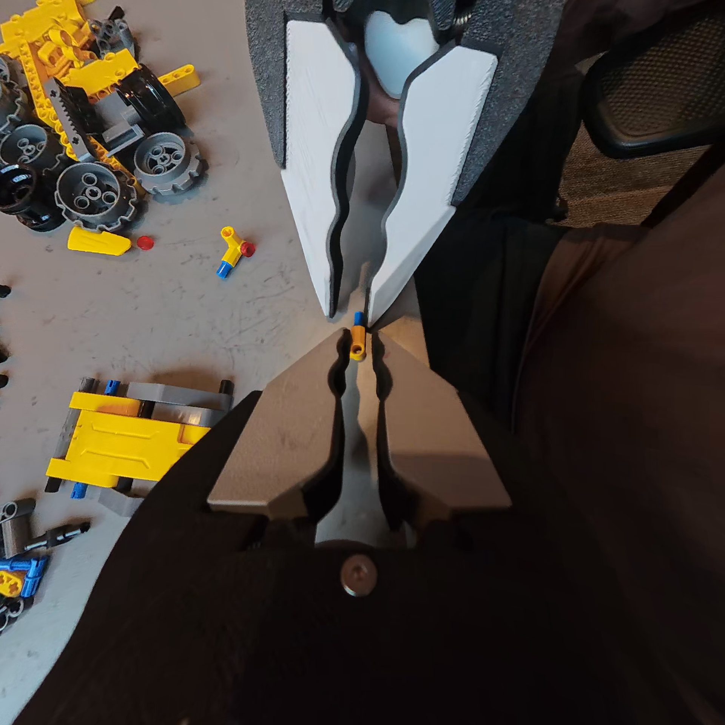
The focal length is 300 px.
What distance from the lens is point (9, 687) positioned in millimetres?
130

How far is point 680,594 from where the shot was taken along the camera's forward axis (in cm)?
11.8

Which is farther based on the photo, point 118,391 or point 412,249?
point 118,391

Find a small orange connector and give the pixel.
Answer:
(357, 342)

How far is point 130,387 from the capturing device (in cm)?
14.8

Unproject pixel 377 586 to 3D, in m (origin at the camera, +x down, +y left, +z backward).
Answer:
(0.036, -0.002, -0.049)

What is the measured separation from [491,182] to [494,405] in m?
0.548

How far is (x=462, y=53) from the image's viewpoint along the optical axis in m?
0.091

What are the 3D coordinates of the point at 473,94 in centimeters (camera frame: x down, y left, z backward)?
(-8.3, -3.5, -9.5)

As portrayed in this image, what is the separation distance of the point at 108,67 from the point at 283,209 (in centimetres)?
14.9

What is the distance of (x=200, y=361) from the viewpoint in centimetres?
15.9

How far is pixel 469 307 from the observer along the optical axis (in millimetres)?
245

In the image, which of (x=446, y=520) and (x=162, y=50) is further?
(x=162, y=50)

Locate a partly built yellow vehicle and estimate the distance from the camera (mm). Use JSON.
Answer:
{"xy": [59, 90], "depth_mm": 178}

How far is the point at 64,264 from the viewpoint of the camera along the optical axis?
17.8cm

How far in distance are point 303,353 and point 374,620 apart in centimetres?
12.4

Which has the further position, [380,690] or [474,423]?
[474,423]

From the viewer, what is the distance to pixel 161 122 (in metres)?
0.180

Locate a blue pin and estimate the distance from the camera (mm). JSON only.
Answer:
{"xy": [358, 317], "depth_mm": 153}

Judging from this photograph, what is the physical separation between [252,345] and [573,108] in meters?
0.696
